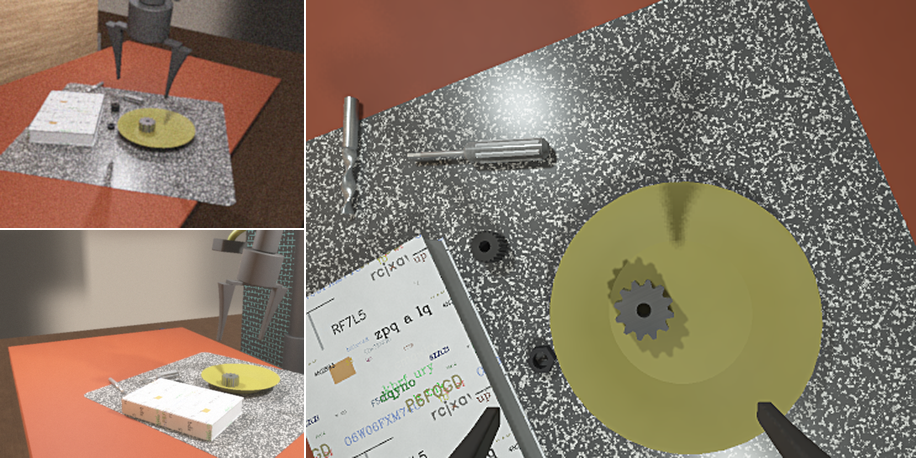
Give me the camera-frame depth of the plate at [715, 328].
approx. 258 millimeters
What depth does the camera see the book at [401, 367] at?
approx. 250 millimeters
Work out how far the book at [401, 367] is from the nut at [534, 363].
approx. 82 millimeters
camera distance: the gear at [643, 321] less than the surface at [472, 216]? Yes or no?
yes
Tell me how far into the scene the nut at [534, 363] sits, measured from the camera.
approx. 266 millimeters
